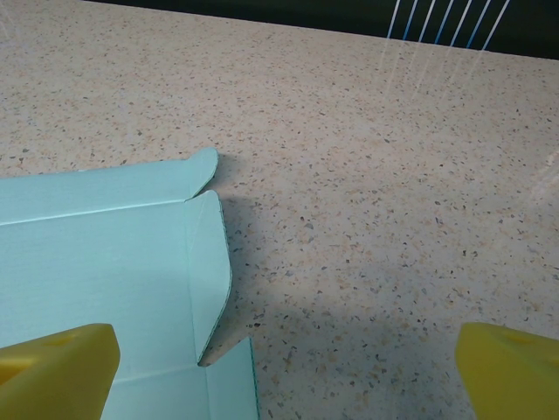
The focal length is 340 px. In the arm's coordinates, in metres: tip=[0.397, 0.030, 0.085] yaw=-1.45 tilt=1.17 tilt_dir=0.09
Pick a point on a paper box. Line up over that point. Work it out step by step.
Paper box: at (117, 247)
Going straight down, the gripper lands at: (274, 402)
Offset right in the image: about -0.091 m
Offset up in the image: about 0.078 m
Image right, in the arm's axes = (cos(yaw), sin(yaw)) = (cos(-1.45), sin(-1.45)) = (0.121, -0.993)
Image up, in the arm's axes = (-sin(yaw), cos(yaw)) = (0.993, 0.121)
Move = offset right * image right + offset up * image up = -0.091 * (0.121, -0.993) + 0.078 * (0.993, 0.121) = (0.066, 0.100) m
New position = tip + move = (0.397, 0.030) + (0.066, 0.100) = (0.463, 0.130) m
Length of the move = sqrt(0.066^2 + 0.100^2) = 0.120 m
Lined up to begin with (within 0.02 m)? 0.120 >= 0.02, so no
